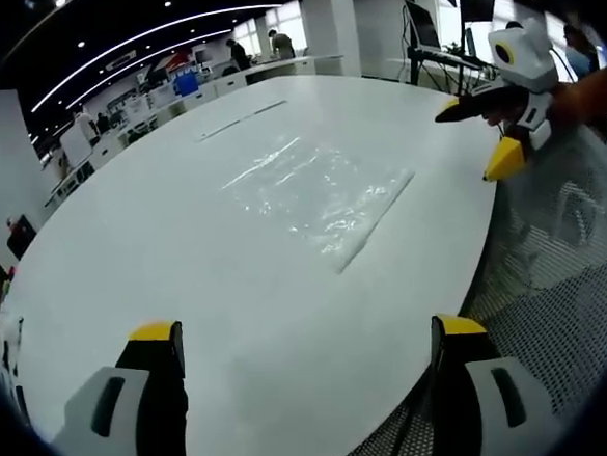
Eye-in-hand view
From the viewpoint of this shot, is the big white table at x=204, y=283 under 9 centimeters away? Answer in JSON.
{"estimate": false}
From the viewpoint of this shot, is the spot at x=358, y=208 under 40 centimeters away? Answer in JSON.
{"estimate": true}
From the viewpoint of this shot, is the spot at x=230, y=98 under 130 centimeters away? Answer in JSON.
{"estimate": true}
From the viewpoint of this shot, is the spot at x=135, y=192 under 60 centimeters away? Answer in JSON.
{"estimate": true}
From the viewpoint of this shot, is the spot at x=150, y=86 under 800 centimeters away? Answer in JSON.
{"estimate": true}
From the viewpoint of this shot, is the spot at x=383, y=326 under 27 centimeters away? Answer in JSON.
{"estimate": true}
